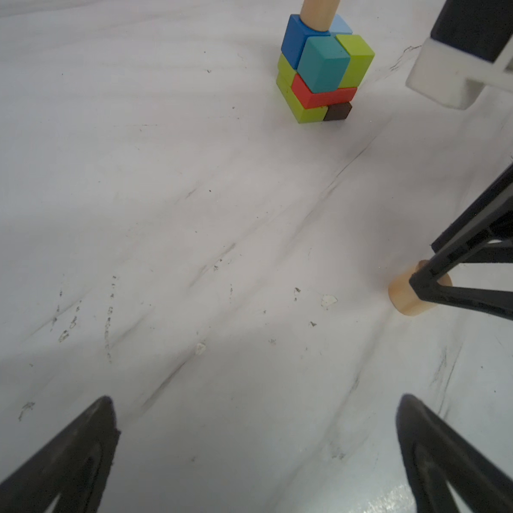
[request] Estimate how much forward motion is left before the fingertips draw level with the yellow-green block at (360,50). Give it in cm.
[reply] Around 24.7 cm to go.
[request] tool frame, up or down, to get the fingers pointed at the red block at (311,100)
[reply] Go up.
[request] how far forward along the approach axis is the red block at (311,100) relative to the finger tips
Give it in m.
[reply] 0.241 m forward.
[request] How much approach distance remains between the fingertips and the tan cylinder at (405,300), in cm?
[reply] 10.9 cm ahead.
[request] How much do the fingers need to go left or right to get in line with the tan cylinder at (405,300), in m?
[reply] Just about 0.110 m right.
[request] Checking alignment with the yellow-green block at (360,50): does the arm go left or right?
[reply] Right, as far as I can tell.
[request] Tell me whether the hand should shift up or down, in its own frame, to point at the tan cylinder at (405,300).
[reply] Shift down.
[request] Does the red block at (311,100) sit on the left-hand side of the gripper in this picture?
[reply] No
